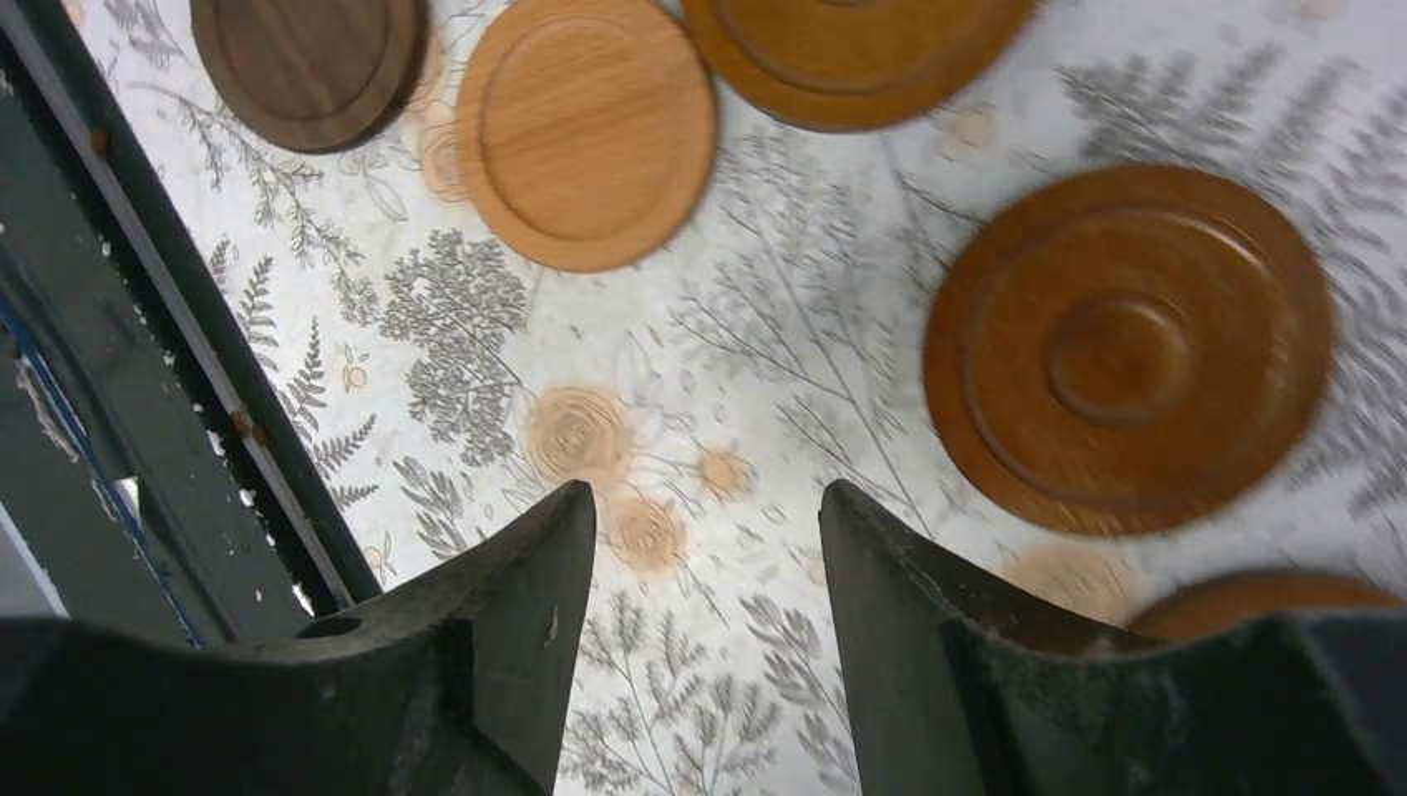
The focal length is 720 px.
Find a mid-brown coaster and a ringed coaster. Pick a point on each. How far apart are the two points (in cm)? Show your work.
Mid-brown coaster: at (1130, 324), depth ≈ 20.7 cm
Ringed coaster: at (842, 65), depth ≈ 20.8 cm
Difference in the image plane ≈ 11.3 cm
Depth difference = 20.8 - 20.7 = 0.1 cm
Straight-line distance = √(difference in the image plane² + depth difference²) = √(11.3² + 0.1²) = 11.3 cm
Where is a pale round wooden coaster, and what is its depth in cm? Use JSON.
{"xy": [583, 116], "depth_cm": 23.0}
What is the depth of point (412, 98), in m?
0.248
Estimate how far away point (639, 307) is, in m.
0.244
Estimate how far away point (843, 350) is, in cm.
23.2
